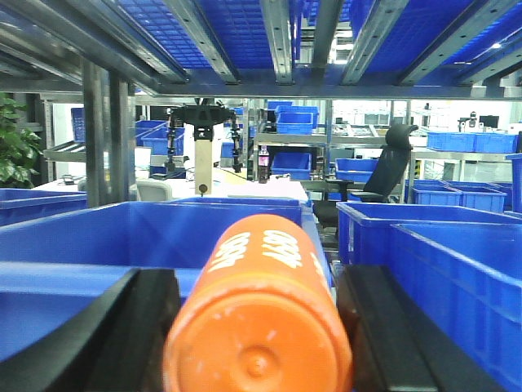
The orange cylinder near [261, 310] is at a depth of 0.088 m.
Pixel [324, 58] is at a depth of 0.950 m.
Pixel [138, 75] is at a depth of 0.940 m.
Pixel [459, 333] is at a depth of 0.401 m.
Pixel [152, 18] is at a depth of 0.738 m.
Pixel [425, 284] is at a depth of 0.500 m.
